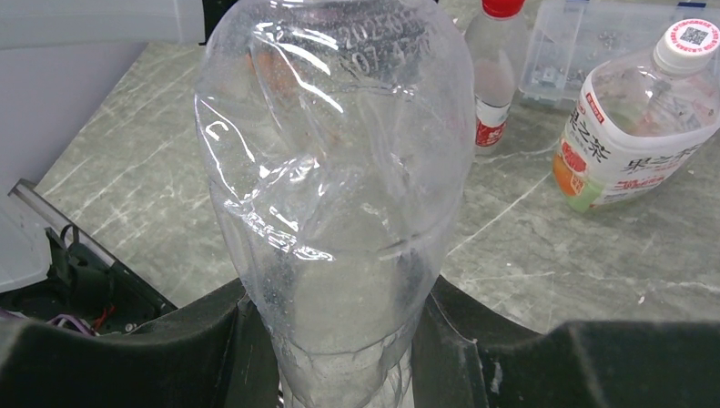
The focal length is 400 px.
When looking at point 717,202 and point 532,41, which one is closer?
point 717,202

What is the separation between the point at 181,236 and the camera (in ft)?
1.83

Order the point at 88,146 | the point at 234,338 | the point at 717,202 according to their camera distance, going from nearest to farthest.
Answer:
the point at 234,338 < the point at 717,202 < the point at 88,146

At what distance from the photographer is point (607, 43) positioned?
1.523 ft

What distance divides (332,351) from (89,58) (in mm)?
795

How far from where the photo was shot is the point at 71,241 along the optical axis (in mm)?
591

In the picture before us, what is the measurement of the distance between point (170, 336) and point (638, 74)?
327 mm

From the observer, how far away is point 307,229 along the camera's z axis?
0.275 feet

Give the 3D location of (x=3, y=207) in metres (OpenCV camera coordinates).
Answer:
(-0.326, 0.003, 0.360)

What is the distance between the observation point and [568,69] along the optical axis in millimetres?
465

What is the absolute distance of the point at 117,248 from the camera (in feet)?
1.90

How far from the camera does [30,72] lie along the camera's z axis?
618 millimetres

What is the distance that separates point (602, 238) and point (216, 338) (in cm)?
45.1

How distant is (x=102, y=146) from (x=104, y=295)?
0.907 feet

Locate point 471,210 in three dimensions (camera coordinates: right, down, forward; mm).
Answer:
(131, 8, 466)

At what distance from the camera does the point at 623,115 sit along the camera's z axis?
0.926ft

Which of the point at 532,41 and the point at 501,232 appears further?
the point at 532,41

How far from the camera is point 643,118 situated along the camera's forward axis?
273mm

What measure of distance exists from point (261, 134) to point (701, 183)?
1.661 feet

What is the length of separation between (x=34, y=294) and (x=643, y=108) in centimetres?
60.3

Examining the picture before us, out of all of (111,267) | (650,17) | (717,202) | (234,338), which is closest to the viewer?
(234,338)

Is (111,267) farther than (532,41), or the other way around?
(111,267)

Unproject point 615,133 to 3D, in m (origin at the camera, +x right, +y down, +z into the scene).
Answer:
(0.191, -0.053, 0.291)
